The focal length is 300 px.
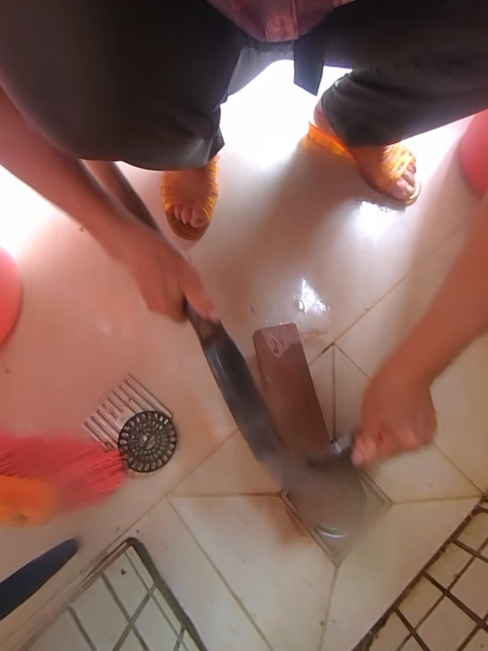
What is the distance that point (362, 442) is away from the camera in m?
0.305

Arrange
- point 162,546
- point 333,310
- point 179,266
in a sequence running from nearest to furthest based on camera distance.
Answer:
point 179,266 < point 162,546 < point 333,310

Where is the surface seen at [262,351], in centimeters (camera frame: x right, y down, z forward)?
(2.2, 3.0, 35.0)

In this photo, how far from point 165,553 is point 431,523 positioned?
0.317 meters

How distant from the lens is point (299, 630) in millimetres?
330

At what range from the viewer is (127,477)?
0.370 metres

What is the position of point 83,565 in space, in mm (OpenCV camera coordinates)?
(-182, 272, 340)

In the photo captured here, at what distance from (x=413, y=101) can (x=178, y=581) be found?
60.3cm

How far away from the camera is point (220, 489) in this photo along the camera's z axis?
14.64 inches

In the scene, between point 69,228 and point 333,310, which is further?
point 69,228

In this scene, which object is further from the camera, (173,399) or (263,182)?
(263,182)

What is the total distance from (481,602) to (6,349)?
611mm

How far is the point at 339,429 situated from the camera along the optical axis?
0.388 metres

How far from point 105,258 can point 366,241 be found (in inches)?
16.12

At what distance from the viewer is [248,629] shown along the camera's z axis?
328 millimetres

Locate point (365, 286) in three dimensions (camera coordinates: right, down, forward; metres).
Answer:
(0.180, -0.058, 0.445)

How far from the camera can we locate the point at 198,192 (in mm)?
457

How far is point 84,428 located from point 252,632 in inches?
11.95

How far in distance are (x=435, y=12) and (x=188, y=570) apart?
0.599m

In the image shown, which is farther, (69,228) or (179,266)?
(69,228)

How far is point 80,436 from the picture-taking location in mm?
388

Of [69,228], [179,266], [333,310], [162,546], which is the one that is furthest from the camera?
[69,228]

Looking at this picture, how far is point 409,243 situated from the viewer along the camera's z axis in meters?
0.472
